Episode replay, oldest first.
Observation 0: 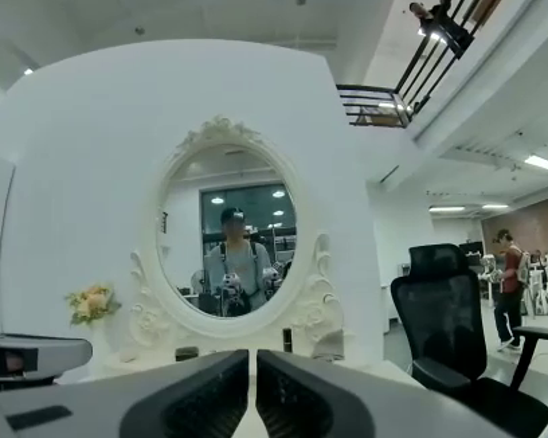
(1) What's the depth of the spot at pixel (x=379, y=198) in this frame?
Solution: Around 3.802 m.
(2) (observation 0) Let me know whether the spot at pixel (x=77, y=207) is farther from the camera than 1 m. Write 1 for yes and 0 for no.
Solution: 0
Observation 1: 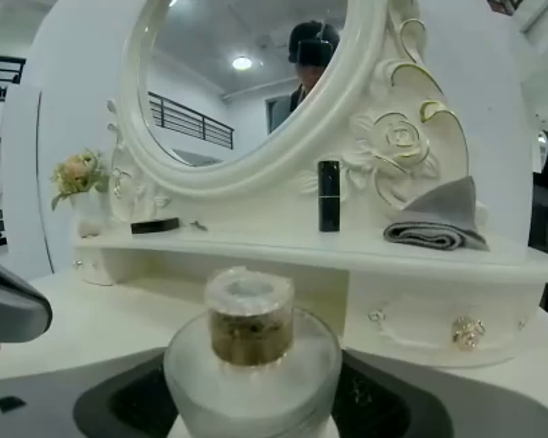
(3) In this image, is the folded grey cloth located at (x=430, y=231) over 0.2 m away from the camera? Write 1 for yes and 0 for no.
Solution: 0
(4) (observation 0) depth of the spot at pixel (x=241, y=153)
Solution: 0.681 m, roughly.
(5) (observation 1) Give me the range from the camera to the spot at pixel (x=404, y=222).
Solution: That's 0.146 m.
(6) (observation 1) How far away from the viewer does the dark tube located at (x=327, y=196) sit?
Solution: Approximately 0.209 m.
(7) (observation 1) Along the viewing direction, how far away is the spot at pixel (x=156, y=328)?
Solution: Depth: 0.182 m.
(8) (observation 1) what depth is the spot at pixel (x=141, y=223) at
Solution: It's 0.286 m away.
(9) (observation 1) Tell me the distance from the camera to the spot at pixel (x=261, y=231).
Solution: Estimated at 0.240 m.
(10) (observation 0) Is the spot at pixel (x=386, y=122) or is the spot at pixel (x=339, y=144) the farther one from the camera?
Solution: I'd go with the spot at pixel (x=386, y=122).
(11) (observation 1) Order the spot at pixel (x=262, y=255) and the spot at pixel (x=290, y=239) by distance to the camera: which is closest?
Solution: The spot at pixel (x=262, y=255) sits closer.
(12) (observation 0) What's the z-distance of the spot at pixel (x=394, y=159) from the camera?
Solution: 2.872 m from the camera.
